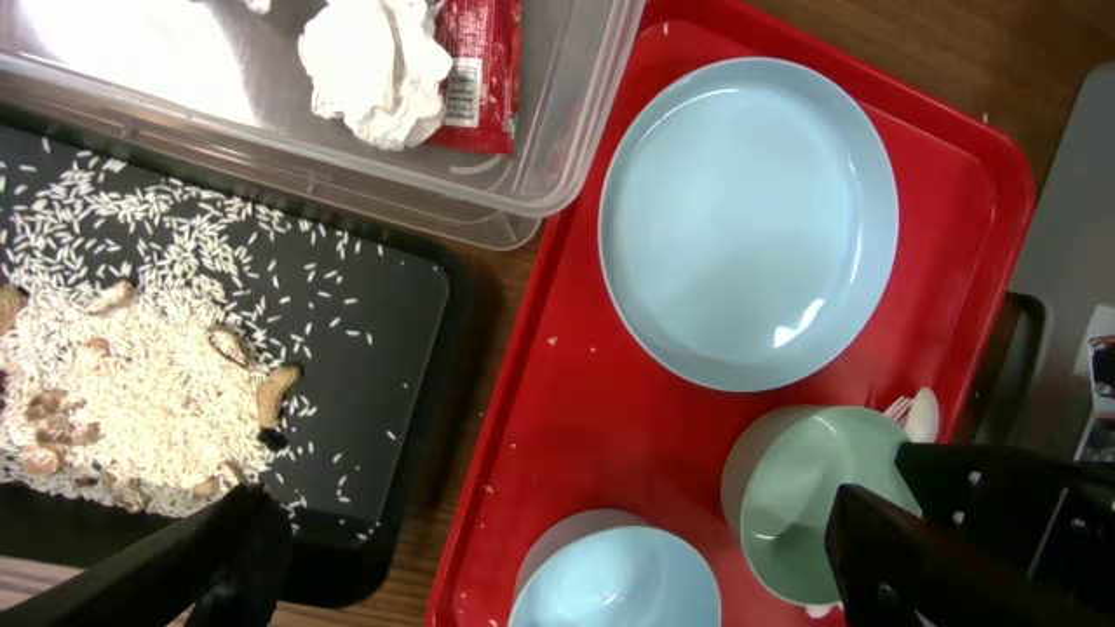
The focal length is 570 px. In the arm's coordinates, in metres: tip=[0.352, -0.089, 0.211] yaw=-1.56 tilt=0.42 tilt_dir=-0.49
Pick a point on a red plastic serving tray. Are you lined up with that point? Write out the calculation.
Red plastic serving tray: at (610, 436)
Going straight down, the gripper lands at: (472, 341)
Error right in the picture ≈ 0.080 m
Error up in the picture ≈ -0.059 m
Picture right, in the arm's axes = (cos(yaw), sin(yaw)) = (cos(-1.56), sin(-1.56)) = (0.011, -1.000)
Picture up, in the arm's axes = (-sin(yaw), cos(yaw)) = (1.000, 0.011)
Move = error right × picture right + error up × picture up = 0.080 × (0.011, -1.000) + (-0.059) × (1.000, 0.011) = (-0.058, -0.081) m
Target = tip + move = (0.352, -0.089) + (-0.058, -0.081) = (0.294, -0.170) m
Length of the move = √((-0.058)² + (-0.081)²) = 0.100 m
Lined up (within 0.02 m)? 0.100 ≥ 0.02, so no
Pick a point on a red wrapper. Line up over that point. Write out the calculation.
Red wrapper: at (478, 25)
Going straight down, the gripper lands at: (472, 341)
Error right in the picture ≈ 0.003 m
Error up in the picture ≈ 0.158 m
Picture right, in the arm's axes = (cos(yaw), sin(yaw)) = (cos(-1.56), sin(-1.56)) = (0.011, -1.000)
Picture up, in the arm's axes = (-sin(yaw), cos(yaw)) = (1.000, 0.011)
Move = error right × picture right + error up × picture up = 0.003 × (0.011, -1.000) + 0.158 × (1.000, 0.011) = (0.158, -0.001) m
Target = tip + move = (0.352, -0.089) + (0.158, -0.001) = (0.510, -0.090) m
Length of the move = √(0.158² + (-0.001)²) = 0.158 m
Already lined up (within 0.02 m)? 0.158 ≥ 0.02, so no
